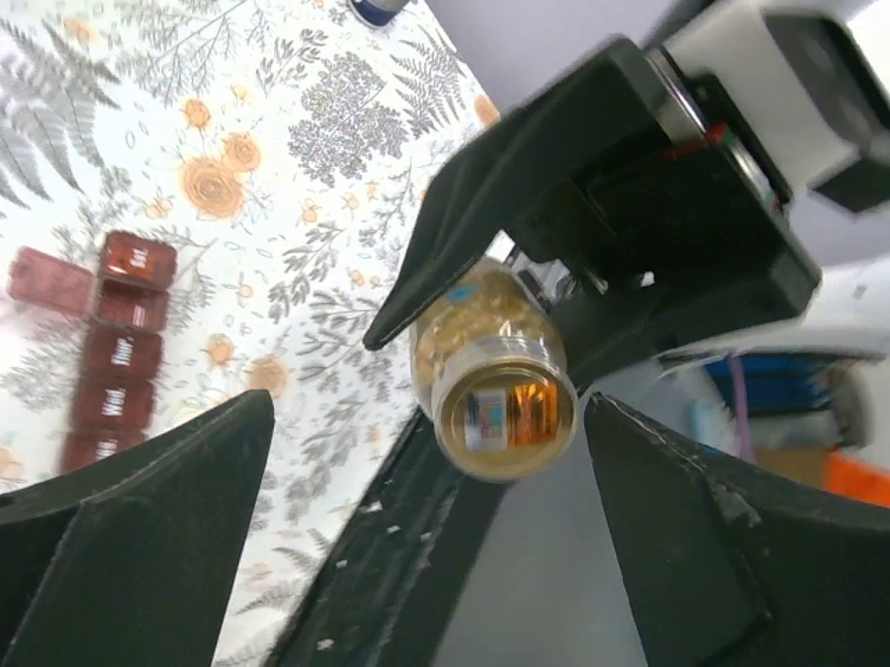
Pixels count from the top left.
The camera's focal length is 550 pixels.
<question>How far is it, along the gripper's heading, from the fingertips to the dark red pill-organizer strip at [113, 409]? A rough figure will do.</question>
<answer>75 millimetres</answer>
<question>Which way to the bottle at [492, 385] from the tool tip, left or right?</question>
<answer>right</answer>
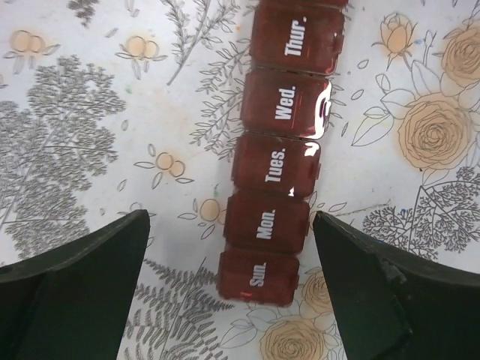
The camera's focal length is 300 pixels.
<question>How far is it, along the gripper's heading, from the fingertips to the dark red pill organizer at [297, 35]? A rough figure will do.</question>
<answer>49 millimetres</answer>
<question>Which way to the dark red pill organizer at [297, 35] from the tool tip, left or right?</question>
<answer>right</answer>
